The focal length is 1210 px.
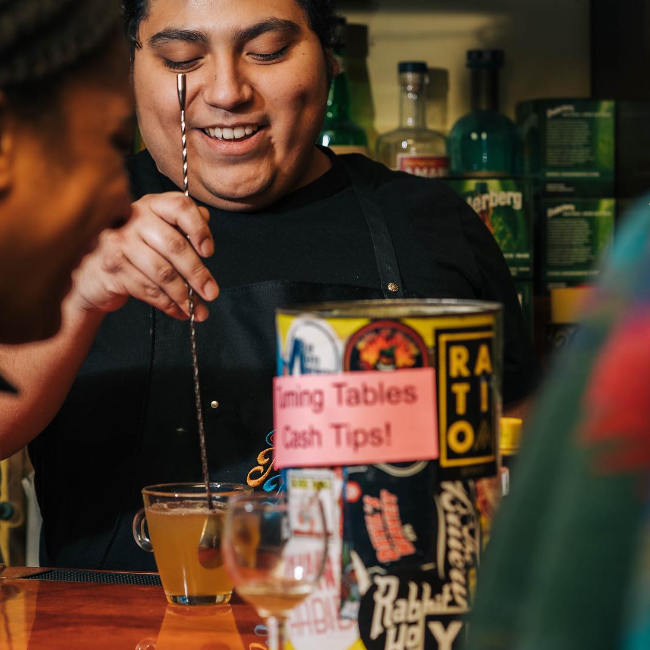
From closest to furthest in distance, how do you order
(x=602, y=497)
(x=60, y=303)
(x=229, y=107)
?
(x=602, y=497)
(x=60, y=303)
(x=229, y=107)

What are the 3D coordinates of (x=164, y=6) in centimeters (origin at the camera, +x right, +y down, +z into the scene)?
(-23, -45, 172)

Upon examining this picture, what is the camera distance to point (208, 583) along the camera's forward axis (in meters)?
1.08

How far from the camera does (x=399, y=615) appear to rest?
777mm

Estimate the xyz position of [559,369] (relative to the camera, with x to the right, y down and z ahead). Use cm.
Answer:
(8, 1, 40)

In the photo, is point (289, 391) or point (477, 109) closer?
point (289, 391)

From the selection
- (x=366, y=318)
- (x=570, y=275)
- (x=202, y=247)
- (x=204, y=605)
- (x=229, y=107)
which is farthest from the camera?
(x=570, y=275)

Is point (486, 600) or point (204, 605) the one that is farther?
point (204, 605)

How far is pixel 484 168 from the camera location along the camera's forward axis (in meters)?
2.26

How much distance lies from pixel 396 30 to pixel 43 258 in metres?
1.69

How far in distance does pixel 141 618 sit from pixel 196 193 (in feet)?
2.99

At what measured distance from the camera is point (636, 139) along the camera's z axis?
7.36 ft

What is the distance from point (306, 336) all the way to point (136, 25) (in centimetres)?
112

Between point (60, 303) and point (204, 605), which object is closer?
point (60, 303)

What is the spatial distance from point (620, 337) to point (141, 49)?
1495mm

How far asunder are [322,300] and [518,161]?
2.33ft

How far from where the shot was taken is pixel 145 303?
1718 millimetres

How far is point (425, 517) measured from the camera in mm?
784

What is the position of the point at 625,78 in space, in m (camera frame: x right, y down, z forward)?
(0.57, -0.47, 2.32)

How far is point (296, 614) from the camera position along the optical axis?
799 mm

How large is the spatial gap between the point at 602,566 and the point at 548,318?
190cm

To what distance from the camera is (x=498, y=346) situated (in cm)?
84

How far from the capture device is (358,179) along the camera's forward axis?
6.25 ft
